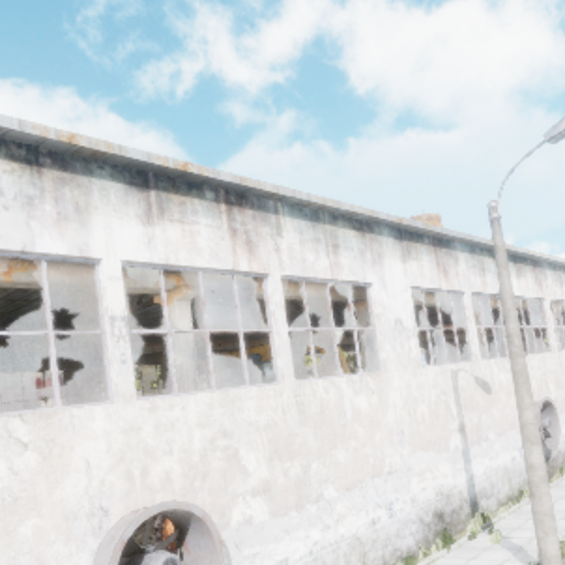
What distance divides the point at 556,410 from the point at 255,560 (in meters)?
16.6

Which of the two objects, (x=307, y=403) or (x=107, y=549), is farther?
(x=307, y=403)

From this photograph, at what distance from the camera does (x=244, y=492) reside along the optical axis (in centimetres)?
1255

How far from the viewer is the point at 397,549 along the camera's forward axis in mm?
15457

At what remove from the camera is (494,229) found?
45.4ft

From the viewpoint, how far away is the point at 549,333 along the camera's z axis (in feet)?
88.1

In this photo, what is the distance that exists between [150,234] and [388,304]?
25.7 feet

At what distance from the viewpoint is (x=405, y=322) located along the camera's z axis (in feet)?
59.5

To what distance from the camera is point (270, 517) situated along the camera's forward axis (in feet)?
42.1

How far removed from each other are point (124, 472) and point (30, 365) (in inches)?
785

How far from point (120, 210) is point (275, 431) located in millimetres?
5623

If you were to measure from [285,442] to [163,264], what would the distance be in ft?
15.5

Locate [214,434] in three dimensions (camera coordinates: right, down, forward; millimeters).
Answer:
(-1318, 3159, 12411)

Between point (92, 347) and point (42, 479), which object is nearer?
point (42, 479)

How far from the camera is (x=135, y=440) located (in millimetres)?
11259

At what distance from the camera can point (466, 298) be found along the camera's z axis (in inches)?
842

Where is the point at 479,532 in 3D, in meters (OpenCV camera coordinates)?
(6.17, 7.86, 17.33)

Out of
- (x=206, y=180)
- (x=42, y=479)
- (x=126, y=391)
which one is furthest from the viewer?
(x=206, y=180)

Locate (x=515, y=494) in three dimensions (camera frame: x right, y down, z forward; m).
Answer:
(8.79, 8.06, 20.82)

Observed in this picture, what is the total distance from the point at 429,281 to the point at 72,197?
11833 millimetres

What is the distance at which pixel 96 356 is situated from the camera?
28.5m

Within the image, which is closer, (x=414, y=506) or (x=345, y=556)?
(x=345, y=556)

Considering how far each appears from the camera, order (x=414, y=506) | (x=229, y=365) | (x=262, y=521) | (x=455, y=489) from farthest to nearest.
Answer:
(x=229, y=365)
(x=455, y=489)
(x=414, y=506)
(x=262, y=521)
